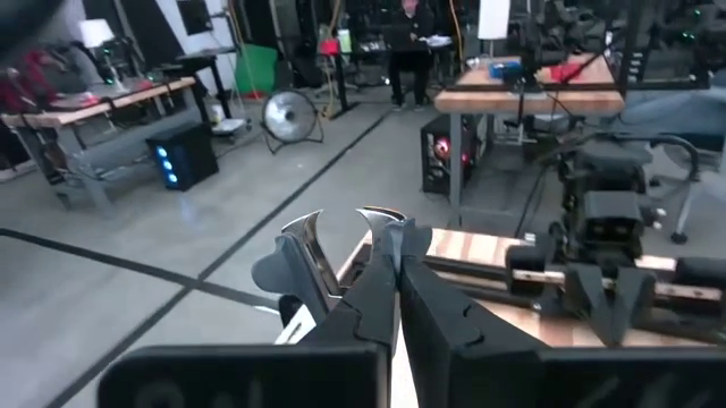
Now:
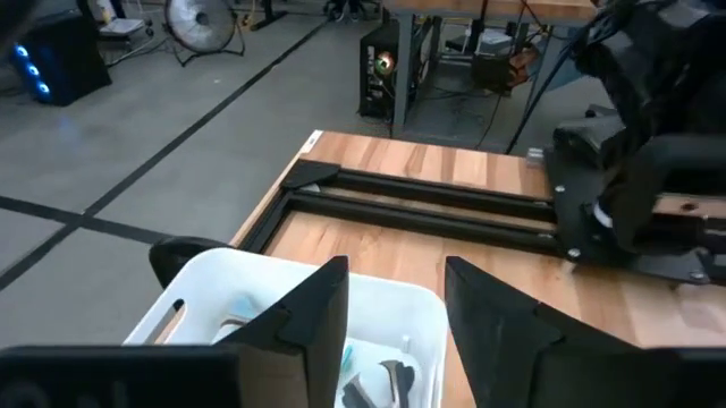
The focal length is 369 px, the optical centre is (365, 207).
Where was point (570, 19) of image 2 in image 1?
[600, 111]
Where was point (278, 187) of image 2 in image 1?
[351, 262]
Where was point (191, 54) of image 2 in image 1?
[280, 144]
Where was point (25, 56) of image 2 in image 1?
[164, 155]
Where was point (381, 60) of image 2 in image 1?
[440, 145]
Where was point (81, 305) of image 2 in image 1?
hidden
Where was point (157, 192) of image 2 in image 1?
[252, 260]
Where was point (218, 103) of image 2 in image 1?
[301, 185]
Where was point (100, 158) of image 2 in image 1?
[210, 232]
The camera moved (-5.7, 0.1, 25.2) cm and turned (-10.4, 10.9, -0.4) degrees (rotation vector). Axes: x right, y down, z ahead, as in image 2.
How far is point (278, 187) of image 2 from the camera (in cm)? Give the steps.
Same point in image 1: (351, 262)
Lens distortion: small
With the camera's turn undone = (351, 262) rotated by (10.4, -10.9, 0.4) degrees = (279, 195)
Shift in y = 195 - 187 = 8 px, too small to triangulate
Depth by eye ~ 44.6 cm
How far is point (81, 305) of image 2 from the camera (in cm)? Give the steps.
Same point in image 1: hidden, so can't triangulate
Depth by eye ~ 132.3 cm
